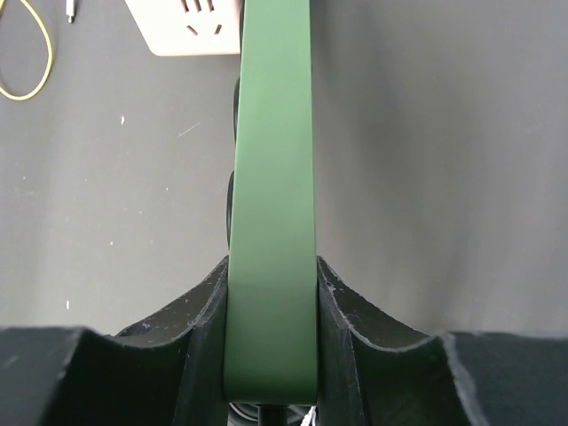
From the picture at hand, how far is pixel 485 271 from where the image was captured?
0.588 ft

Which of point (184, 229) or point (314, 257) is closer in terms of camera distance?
point (314, 257)

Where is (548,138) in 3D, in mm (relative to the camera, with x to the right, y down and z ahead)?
(128, -38, 166)

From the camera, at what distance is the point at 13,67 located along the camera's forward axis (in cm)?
36.3

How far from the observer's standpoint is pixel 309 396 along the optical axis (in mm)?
98

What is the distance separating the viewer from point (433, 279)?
0.191 m

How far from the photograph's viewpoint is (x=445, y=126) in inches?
7.33

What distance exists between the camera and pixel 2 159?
1.241ft

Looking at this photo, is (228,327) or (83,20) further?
(83,20)

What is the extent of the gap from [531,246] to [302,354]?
13.9cm

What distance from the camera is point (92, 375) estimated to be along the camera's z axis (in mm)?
39

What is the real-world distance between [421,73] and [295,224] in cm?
13.4

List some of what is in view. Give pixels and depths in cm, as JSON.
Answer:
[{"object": "strip", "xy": [275, 133], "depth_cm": 12.5}, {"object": "pink block", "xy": [273, 213], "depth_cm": 11.5}]

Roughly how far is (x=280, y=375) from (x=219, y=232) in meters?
0.164

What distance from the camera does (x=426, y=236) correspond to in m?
0.192

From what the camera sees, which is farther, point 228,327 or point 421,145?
point 421,145

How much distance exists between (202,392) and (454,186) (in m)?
0.163

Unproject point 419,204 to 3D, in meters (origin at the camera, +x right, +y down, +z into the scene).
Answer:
(0.075, -0.006, 0.193)
